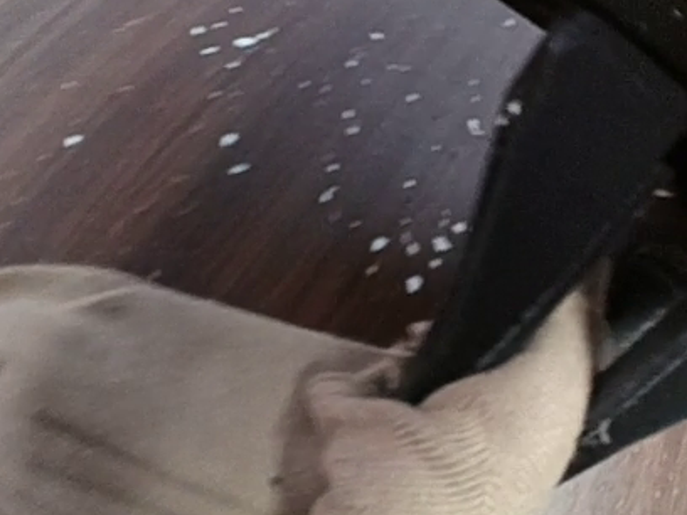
is pixel (260, 347) nearer to camera compared to pixel (628, 143)
(yes/no) No.
Which is the closer of the two, pixel (194, 253) or pixel (164, 37)? Pixel (194, 253).
From pixel (164, 37), how far is pixel (61, 297)? Approx. 3.4 inches.
Camera distance of pixel (534, 345)? Approx. 3.2 inches.
